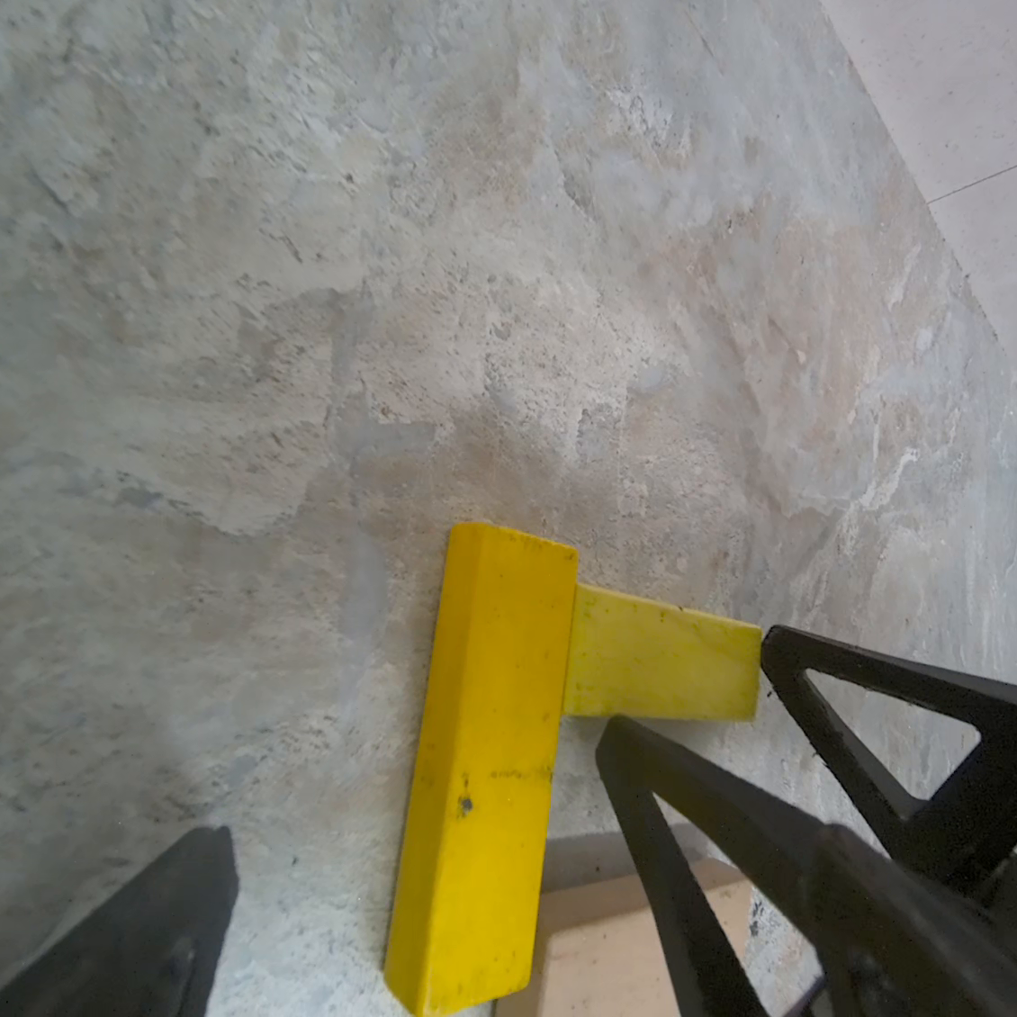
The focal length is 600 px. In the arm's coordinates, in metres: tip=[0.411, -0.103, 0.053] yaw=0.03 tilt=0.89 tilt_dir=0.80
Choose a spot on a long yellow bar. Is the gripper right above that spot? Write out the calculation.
Long yellow bar: pixel (463, 929)
Going straight down, the gripper lands at: (418, 795)
Offset right in the image ≈ 0.008 m
Offset up in the image ≈ -0.024 m
Image right, in the arm's axes = (cos(yaw), sin(yaw)) = (cos(0.03), sin(0.03)) = (1.000, 0.030)
Image up, in the arm's axes = (-sin(yaw), cos(yaw)) = (-0.030, 1.000)
Move = offset right * image right + offset up * image up = 0.008 * (1.000, 0.030) + (-0.024) * (-0.030, 1.000) = (0.009, -0.024) m
Goal = tip + move = (0.411, -0.103) + (0.009, -0.024) = (0.420, -0.127) m
Length of the move = sqrt(0.009^2 + (-0.024)^2) = 0.026 m
Lined up (within 0.02 m)? 0.026 >= 0.02, so no
